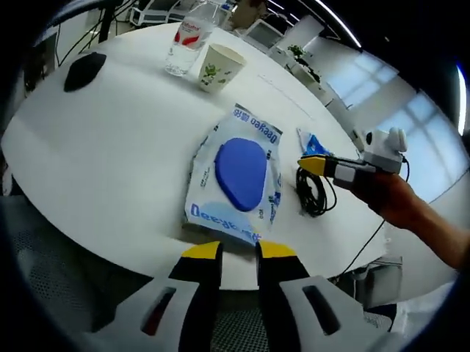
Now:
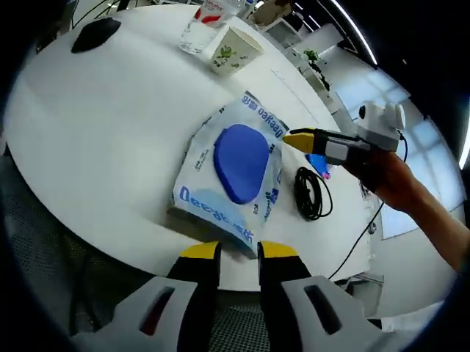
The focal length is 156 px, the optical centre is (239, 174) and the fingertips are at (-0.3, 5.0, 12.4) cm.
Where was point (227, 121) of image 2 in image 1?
[223, 137]
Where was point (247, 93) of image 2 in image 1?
[238, 106]
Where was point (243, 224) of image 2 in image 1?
[250, 228]
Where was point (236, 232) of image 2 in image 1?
[245, 237]
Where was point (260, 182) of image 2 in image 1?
[261, 188]
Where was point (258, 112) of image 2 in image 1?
[251, 122]
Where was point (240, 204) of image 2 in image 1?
[245, 212]
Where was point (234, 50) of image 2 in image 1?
[218, 67]
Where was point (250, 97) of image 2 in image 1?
[241, 110]
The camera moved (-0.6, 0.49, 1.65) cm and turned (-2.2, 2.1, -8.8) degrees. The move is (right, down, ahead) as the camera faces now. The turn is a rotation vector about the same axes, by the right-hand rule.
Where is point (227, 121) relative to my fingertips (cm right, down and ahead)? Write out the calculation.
Same point in image 1: (223, 137)
Lens distortion: small
Corrected for the turn = (223, 137) rotated by (2.2, -2.1, 8.8) degrees = (223, 128)
Parallax in y = 128 - 121 = 7 px, too small to triangulate
Estimated depth: about 18.8 cm
Right of the camera: about -1.5 cm
Down from the camera: about -6.7 cm
Offset = (right, down, depth) - fingertips = (-1.5, -6.7, 18.8) - (-0.3, 5.0, 12.4) = (-1.2, -11.7, 6.4) cm
Between the fingers? no
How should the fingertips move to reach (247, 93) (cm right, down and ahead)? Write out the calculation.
Same point in image 1: (238, 106)
Lens distortion: small
Corrected for the turn = (238, 106) rotated by (2.2, -2.1, 8.8) degrees = (243, 99)
Parallax in y = 99 - 93 = 6 px, too small to triangulate
Estimated depth: about 22.6 cm
Right of the camera: about 1.3 cm
Down from the camera: about -13.1 cm
Offset = (right, down, depth) - fingertips = (1.3, -13.1, 22.6) - (-0.3, 5.0, 12.4) = (1.6, -18.1, 10.2) cm
Between the fingers? no
